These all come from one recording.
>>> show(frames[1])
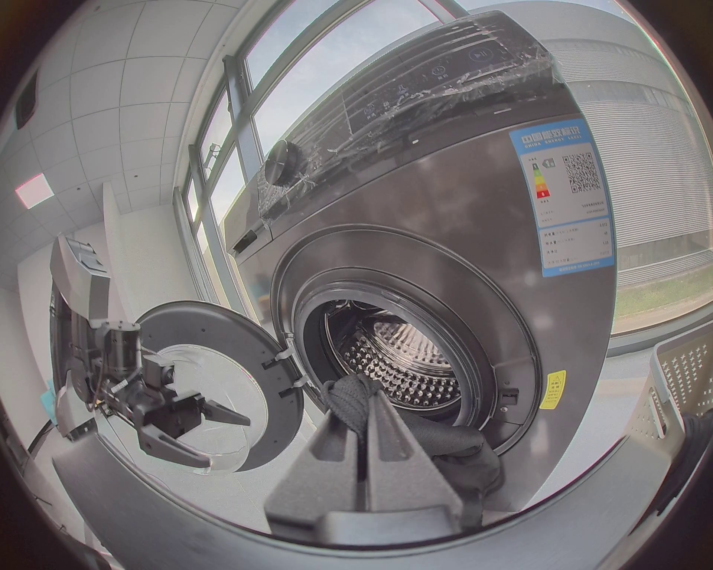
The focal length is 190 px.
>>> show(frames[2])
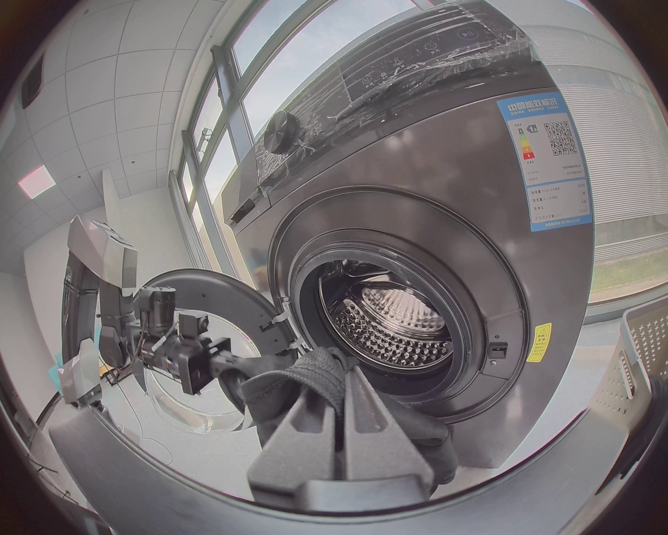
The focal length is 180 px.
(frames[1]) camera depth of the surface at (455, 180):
12.8 cm
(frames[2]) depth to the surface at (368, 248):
21.3 cm
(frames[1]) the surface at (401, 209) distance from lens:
16.1 cm
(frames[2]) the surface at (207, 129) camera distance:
146.0 cm
